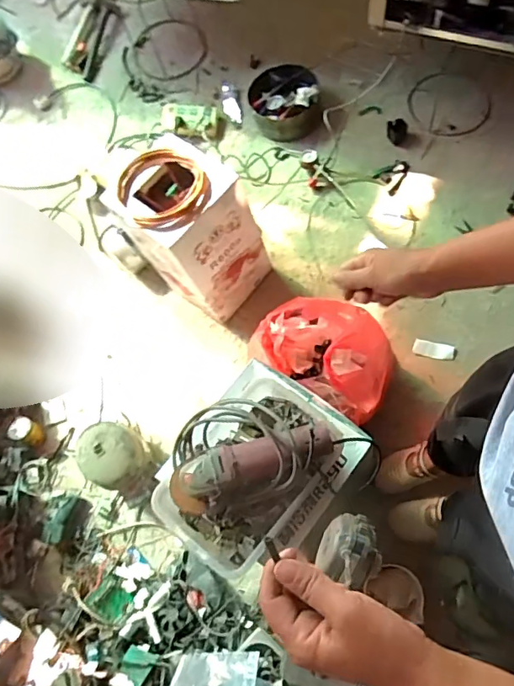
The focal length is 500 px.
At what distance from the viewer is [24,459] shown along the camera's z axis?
60.21 inches

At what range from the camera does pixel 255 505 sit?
880 millimetres

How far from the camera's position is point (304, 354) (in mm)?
1284

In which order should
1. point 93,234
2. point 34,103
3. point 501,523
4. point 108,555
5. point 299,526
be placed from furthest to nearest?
point 34,103, point 93,234, point 108,555, point 299,526, point 501,523

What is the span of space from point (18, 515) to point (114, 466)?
35.1 centimetres

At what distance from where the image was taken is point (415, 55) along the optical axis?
144.6cm

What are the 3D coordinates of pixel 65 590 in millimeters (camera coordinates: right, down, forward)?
(-480, 638, 1348)

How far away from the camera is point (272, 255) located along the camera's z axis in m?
1.623

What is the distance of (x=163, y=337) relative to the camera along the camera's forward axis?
1632 mm

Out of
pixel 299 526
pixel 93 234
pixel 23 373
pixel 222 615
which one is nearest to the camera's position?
pixel 299 526

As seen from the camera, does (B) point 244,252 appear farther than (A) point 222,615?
Yes

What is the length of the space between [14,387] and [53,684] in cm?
75.4

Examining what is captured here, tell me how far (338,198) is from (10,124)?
1.164m

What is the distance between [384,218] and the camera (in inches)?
62.93

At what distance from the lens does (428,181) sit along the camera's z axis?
1620mm

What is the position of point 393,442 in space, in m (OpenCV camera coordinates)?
(0.382, 0.276, 1.335)

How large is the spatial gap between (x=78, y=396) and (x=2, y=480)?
0.297 m

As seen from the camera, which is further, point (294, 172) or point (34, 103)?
point (34, 103)

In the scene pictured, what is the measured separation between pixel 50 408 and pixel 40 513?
11.63 inches

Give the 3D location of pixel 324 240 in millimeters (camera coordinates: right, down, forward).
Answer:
(227, -328, 1617)

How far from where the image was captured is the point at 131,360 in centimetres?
162.7

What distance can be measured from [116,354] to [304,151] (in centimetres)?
88.5

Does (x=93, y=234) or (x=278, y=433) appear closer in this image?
(x=278, y=433)
